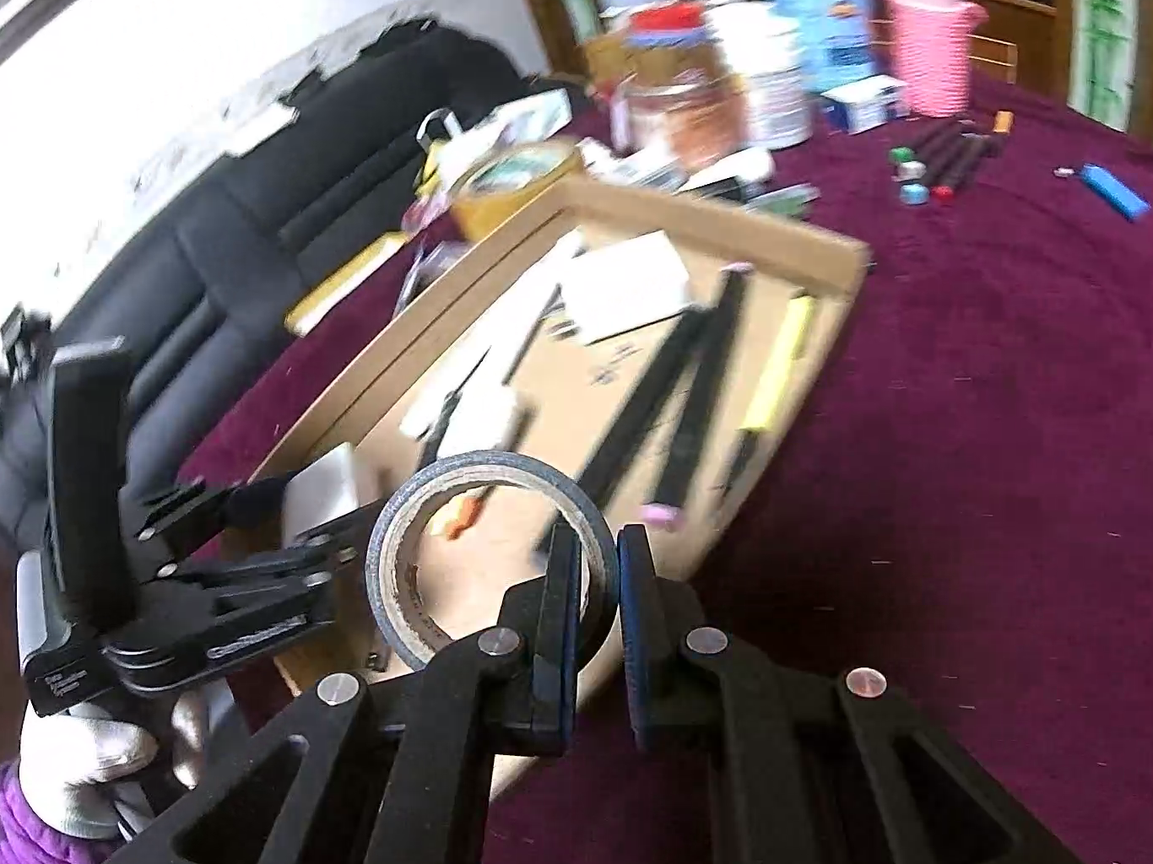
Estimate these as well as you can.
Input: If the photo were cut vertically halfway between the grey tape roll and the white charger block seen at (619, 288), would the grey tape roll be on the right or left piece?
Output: Left
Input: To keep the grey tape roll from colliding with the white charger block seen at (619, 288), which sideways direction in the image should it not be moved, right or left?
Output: Right
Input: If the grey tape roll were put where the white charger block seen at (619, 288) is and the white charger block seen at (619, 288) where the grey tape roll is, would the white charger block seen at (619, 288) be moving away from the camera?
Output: No
